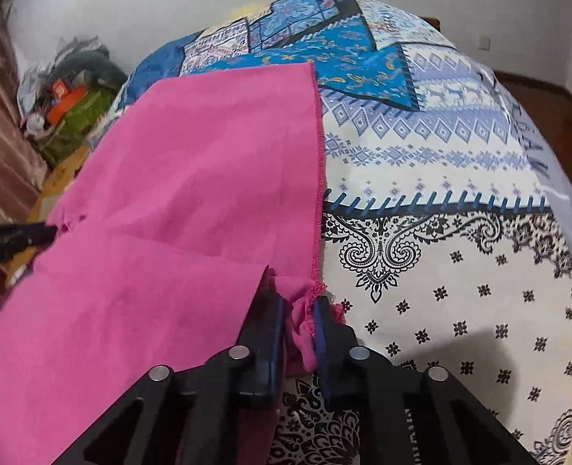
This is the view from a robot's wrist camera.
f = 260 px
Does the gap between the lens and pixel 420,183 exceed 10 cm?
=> Yes
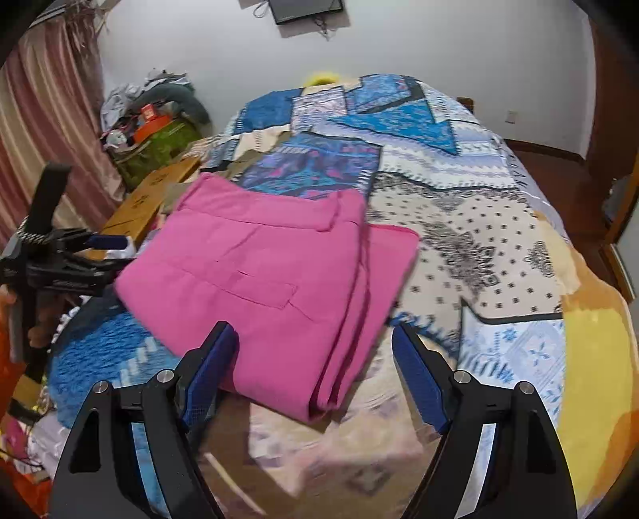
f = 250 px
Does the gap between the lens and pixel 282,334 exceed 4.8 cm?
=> Yes
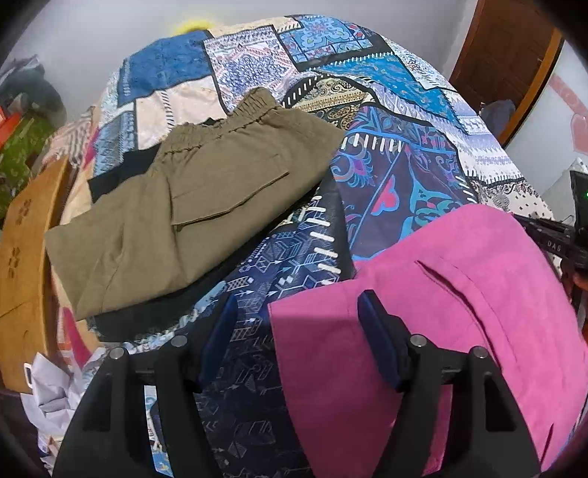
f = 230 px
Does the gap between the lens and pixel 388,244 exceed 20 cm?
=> No
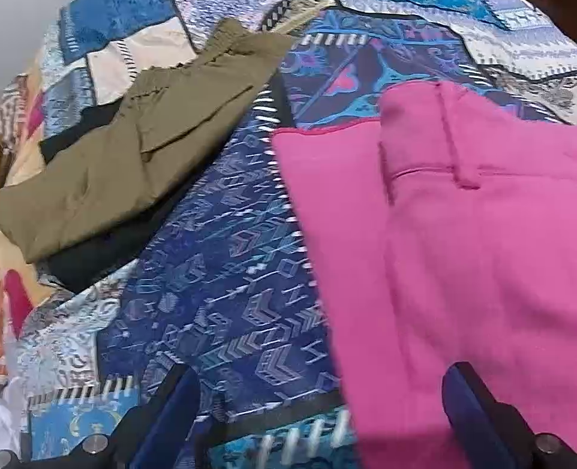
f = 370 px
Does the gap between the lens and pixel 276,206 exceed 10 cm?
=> Yes
